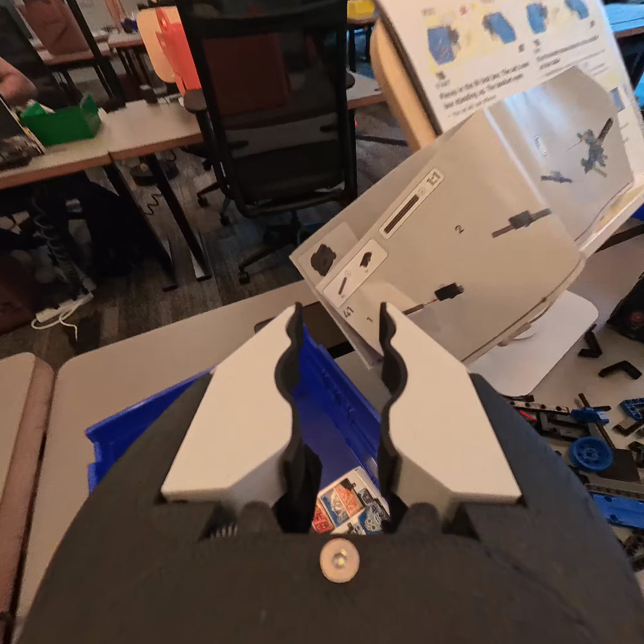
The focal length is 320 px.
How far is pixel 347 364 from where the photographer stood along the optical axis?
1.361 ft

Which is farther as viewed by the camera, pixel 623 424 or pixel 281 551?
pixel 623 424

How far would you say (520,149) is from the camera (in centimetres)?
23.4

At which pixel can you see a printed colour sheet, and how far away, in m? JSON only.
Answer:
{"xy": [351, 506], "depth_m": 0.293}

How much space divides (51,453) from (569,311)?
68.4 centimetres

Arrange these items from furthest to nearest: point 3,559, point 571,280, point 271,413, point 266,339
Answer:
1. point 3,559
2. point 571,280
3. point 266,339
4. point 271,413

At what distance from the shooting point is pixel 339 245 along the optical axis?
248 millimetres

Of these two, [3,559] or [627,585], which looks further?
[3,559]

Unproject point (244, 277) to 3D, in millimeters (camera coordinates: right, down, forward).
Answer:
(-402, -229, 1727)

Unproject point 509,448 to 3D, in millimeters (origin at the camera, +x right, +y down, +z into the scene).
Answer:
(42, 29, 67)

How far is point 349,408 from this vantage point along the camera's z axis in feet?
0.951

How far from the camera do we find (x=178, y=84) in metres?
1.457

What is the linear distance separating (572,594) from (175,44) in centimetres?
180.1

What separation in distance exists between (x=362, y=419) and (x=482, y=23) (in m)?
0.330

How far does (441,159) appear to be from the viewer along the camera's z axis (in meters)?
0.209

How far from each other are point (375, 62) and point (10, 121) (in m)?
1.572

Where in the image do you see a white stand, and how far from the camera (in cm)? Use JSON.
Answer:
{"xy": [536, 339], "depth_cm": 40.1}

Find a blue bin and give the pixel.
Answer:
[332, 404]

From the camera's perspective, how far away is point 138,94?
3.302 meters

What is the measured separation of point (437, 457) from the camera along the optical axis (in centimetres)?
6.6
